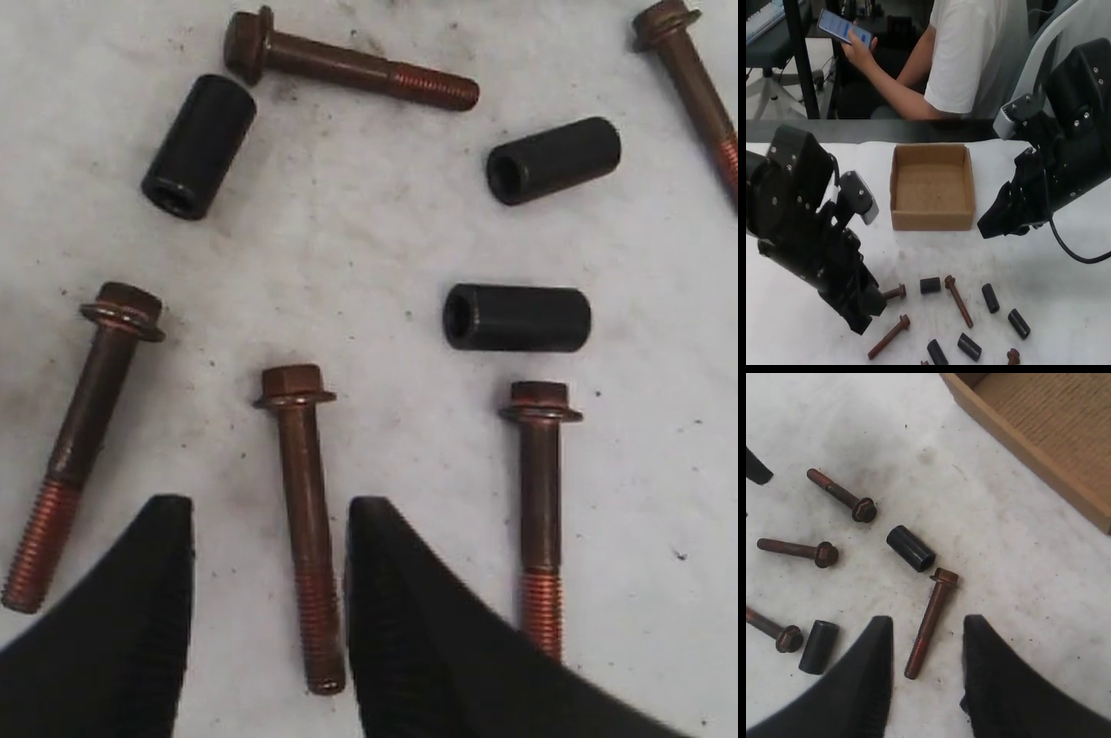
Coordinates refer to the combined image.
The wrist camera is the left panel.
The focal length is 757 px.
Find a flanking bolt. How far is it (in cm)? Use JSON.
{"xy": [81, 446], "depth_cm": 16.5}
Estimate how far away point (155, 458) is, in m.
0.179
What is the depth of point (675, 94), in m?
0.242
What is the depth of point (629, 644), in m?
0.195
